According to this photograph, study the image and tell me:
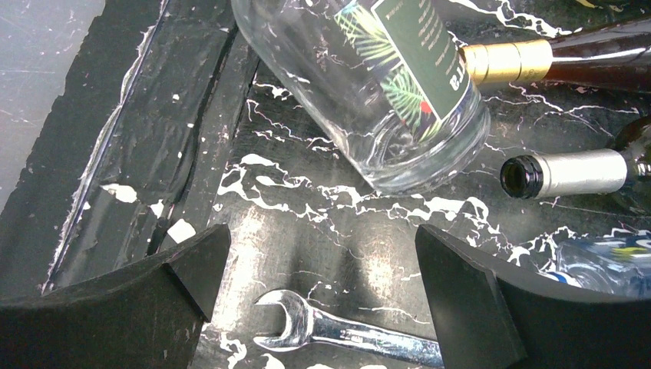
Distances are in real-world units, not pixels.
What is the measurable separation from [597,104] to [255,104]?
30.1 cm

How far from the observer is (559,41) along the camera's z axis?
0.809 feet

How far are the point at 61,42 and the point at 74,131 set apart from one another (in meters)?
0.087

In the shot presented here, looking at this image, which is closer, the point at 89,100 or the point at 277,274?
the point at 277,274

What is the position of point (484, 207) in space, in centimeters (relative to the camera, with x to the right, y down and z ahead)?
(12.8, 1.6, 26.8)

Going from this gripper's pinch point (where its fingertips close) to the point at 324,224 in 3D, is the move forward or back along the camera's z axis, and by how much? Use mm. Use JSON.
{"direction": "forward", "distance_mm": 114}

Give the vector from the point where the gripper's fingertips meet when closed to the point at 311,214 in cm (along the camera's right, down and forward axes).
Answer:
(-1.0, 0.2, 11.5)

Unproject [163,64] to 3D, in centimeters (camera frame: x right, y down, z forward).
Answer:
(-14.4, -10.9, 29.3)

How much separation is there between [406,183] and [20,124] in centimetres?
31.5

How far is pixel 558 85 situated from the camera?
0.294m

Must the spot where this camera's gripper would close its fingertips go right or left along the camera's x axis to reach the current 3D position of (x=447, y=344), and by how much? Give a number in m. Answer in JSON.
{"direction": "right", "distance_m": 0.043}

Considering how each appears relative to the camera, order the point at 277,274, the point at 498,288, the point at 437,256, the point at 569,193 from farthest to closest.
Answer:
1. the point at 277,274
2. the point at 569,193
3. the point at 437,256
4. the point at 498,288

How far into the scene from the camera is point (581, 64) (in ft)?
0.804

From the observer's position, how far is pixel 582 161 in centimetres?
21.2

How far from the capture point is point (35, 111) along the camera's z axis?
27.6cm

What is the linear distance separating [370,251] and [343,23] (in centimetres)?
16.5

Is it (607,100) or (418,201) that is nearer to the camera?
(418,201)

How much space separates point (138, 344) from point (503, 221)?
266 mm

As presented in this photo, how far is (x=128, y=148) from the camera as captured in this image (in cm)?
27.5

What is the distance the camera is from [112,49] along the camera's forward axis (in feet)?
0.952

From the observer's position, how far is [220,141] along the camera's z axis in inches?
11.18

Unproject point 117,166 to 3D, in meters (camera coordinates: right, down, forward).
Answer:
(-0.172, -0.018, 0.271)

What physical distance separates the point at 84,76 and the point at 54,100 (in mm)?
31

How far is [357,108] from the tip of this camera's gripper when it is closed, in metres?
0.073

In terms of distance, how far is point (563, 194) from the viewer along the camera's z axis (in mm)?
213

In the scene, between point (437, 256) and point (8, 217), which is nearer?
point (437, 256)

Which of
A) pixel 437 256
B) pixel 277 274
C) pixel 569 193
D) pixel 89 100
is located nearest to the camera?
pixel 437 256
